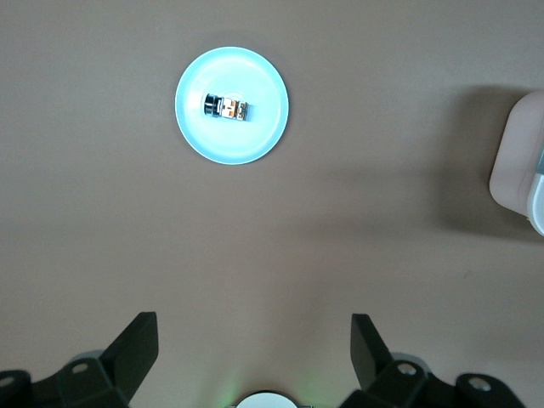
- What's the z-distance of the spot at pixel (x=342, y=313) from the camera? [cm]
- 64.0 cm
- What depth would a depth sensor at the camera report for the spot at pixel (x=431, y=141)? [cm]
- 56.3 cm
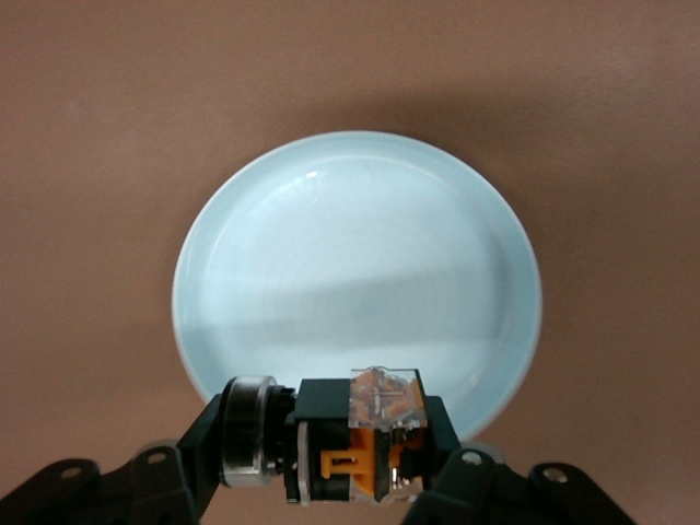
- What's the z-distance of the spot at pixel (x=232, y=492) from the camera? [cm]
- 27.0 cm
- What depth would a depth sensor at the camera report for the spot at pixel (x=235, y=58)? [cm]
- 19.7 cm
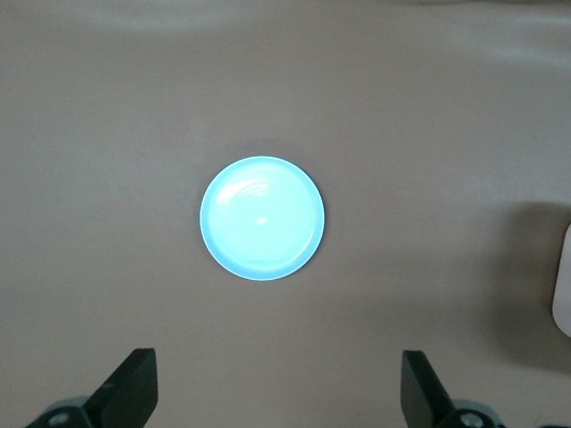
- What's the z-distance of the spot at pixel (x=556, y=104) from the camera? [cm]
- 61.8 cm
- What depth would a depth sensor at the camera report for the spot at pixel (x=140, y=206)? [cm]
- 64.8 cm
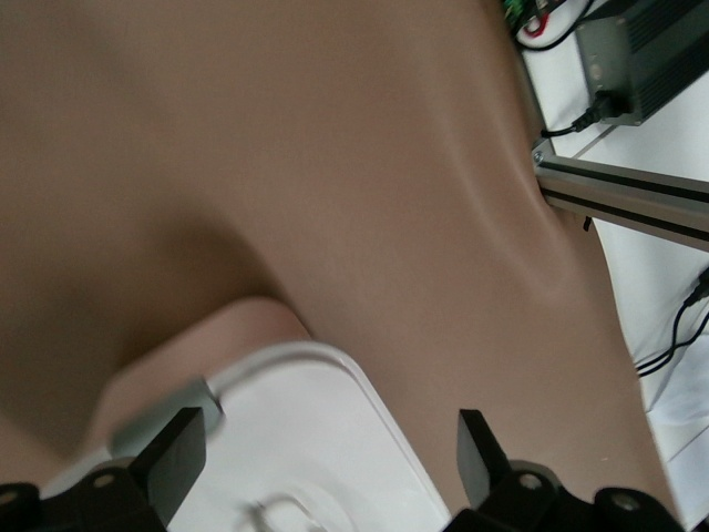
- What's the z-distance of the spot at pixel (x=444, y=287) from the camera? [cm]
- 50.0 cm
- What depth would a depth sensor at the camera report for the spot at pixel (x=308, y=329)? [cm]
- 44.9 cm
